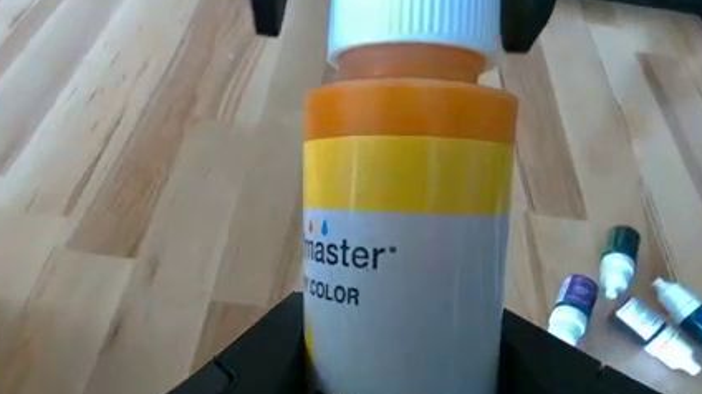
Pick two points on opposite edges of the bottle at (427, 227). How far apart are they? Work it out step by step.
True size ≈ 3.2 cm
Edge pixels: (303, 226), (506, 228)
Size in the image = √((506 − 303)² + (228 − 226)²) = 203 px
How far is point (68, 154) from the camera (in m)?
0.333
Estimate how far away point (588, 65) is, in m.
0.462
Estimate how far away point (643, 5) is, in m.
0.542
